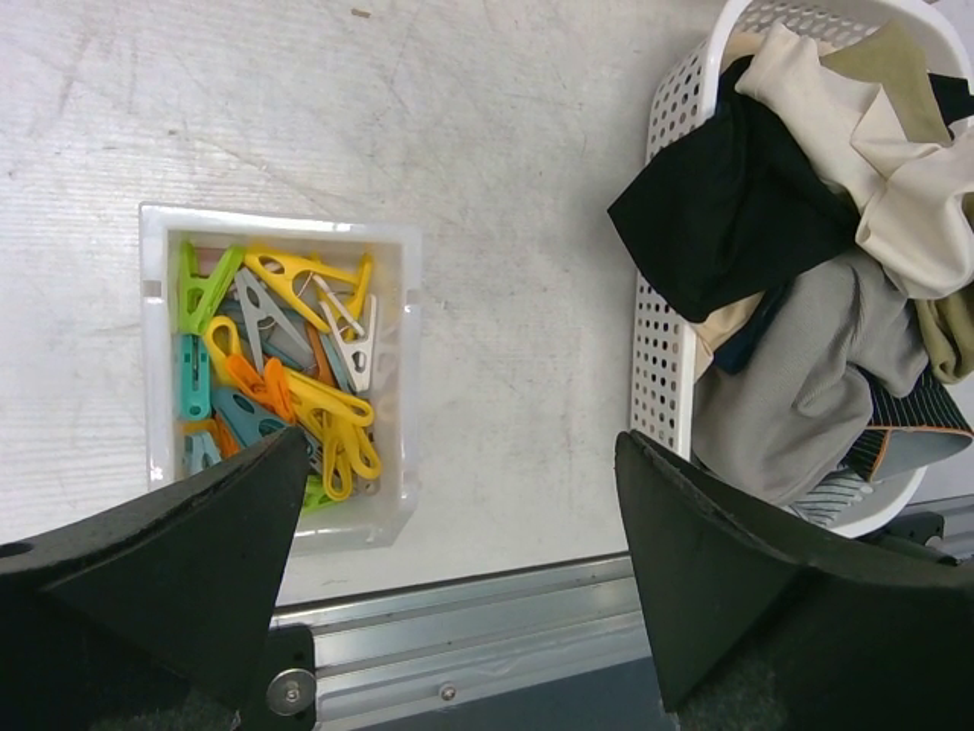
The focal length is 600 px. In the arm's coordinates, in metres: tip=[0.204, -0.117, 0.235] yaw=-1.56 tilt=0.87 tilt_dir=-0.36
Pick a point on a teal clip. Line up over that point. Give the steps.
Teal clip: pixel (194, 358)
Going straight down, the gripper lands at: (337, 370)
Offset right in the image ≈ -0.072 m
Offset up in the image ≈ 0.009 m
Image right, in the arm's axes = (cos(yaw), sin(yaw)) = (cos(-1.56), sin(-1.56)) = (0.011, -1.000)
Image up, in the arm's axes = (-sin(yaw), cos(yaw)) = (1.000, 0.011)
Move = offset right × image right + offset up × image up = -0.072 × (0.011, -1.000) + 0.009 × (1.000, 0.011) = (0.008, 0.072) m
Goal = tip + move = (0.204, -0.117) + (0.008, 0.072) = (0.212, -0.045) m
Length of the move = √(0.008² + 0.072²) = 0.072 m
Already lined up (within 0.02 m)? 0.072 ≥ 0.02, so no
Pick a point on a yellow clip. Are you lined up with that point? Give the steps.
Yellow clip: pixel (221, 323)
Going straight down, the gripper lands at: (337, 370)
Offset right in the image ≈ -0.059 m
Offset up in the image ≈ 0.026 m
Image right, in the arm's axes = (cos(yaw), sin(yaw)) = (cos(-1.56), sin(-1.56)) = (0.011, -1.000)
Image up, in the arm's axes = (-sin(yaw), cos(yaw)) = (1.000, 0.011)
Move = offset right × image right + offset up × image up = -0.059 × (0.011, -1.000) + 0.026 × (1.000, 0.011) = (0.025, 0.059) m
Goal = tip + move = (0.204, -0.117) + (0.025, 0.059) = (0.229, -0.058) m
Length of the move = √(0.025² + 0.059²) = 0.064 m
Lined up (within 0.02 m)? 0.064 ≥ 0.02, so no
